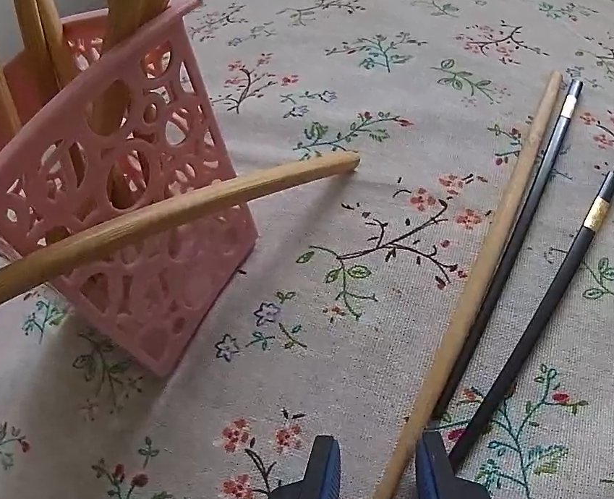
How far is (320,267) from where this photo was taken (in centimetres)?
16.4

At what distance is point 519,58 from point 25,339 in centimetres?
29.5

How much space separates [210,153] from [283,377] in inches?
2.96

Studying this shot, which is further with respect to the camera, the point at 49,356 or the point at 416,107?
the point at 416,107

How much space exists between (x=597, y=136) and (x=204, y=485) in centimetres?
22.6

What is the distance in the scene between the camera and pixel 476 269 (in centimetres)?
14.8

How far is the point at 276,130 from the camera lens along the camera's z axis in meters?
0.21

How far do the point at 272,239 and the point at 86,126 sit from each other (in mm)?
96

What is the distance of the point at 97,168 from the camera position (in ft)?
0.33

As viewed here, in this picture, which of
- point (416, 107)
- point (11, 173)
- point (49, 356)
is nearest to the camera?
point (11, 173)

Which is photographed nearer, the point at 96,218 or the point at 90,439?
the point at 96,218

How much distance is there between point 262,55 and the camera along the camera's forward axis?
0.851 ft

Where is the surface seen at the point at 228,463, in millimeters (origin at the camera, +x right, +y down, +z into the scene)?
(-27, 66, 127)

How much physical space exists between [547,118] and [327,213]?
117mm

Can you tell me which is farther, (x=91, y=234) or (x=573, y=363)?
(x=573, y=363)

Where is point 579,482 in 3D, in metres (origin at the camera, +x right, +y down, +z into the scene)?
(0.079, 0.066, 0.099)

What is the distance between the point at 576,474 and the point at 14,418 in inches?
8.43

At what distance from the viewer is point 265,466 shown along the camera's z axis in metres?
0.12

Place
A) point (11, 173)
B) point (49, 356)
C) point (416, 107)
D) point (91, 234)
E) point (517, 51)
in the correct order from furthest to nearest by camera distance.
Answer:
point (517, 51) → point (416, 107) → point (49, 356) → point (91, 234) → point (11, 173)

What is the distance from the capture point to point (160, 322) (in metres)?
0.14

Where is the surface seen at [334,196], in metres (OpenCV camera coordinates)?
(0.011, -0.022, 0.182)

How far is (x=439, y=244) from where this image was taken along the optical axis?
0.524 ft

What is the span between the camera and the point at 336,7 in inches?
11.11
